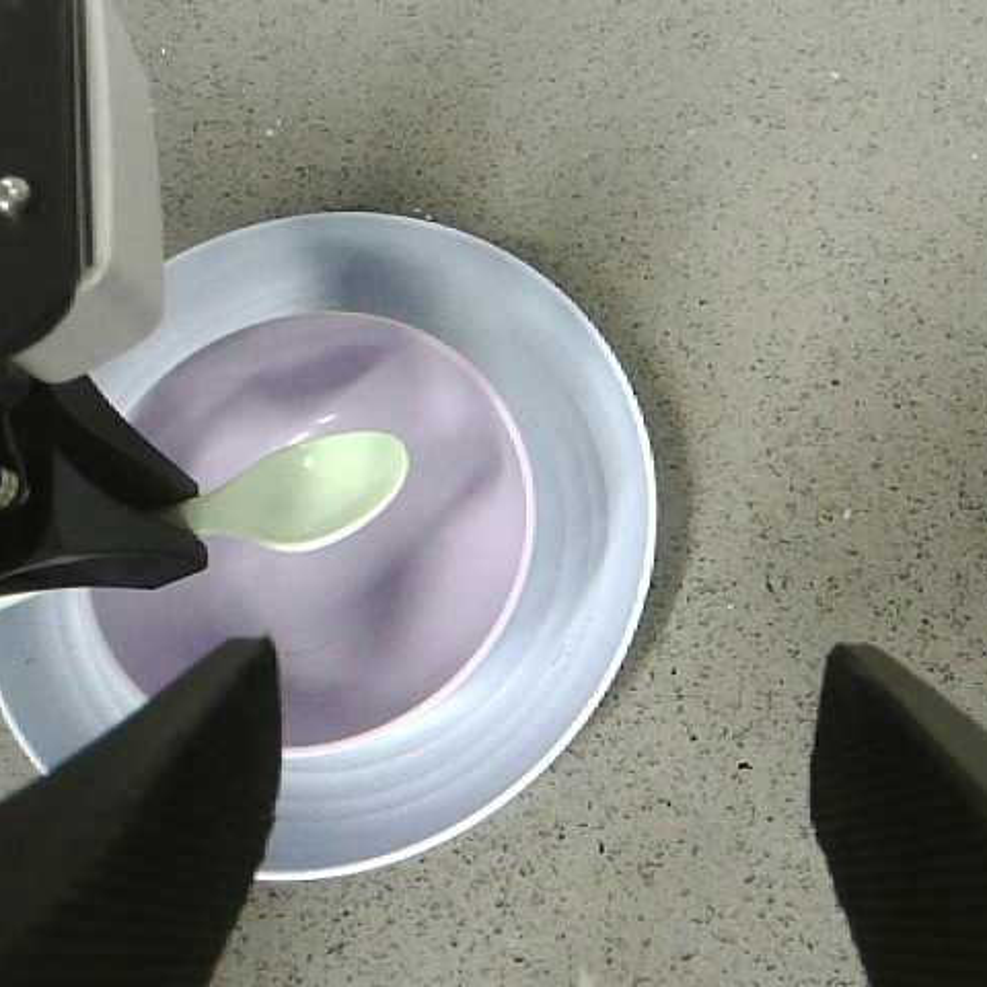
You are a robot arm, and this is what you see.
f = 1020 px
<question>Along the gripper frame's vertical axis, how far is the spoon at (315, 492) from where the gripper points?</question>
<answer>Down: 3.9 cm</answer>
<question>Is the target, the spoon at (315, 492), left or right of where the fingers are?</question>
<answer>Left</answer>
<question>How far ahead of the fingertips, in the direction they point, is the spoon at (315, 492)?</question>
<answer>15.7 cm</answer>
